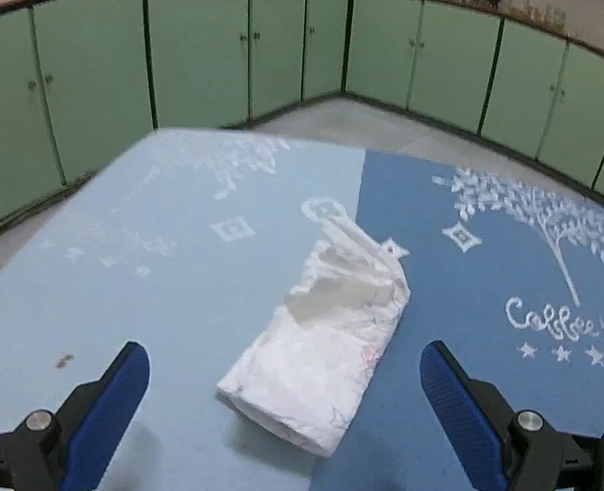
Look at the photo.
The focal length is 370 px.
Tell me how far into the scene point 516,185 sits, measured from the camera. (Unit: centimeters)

approx. 32.2 cm

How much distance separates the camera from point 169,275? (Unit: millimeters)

approx. 201 mm

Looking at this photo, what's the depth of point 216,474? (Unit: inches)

approx. 4.6 in

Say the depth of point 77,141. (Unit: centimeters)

approx. 109.5 cm

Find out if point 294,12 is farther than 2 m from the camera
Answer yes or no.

no

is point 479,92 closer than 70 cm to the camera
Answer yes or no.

no

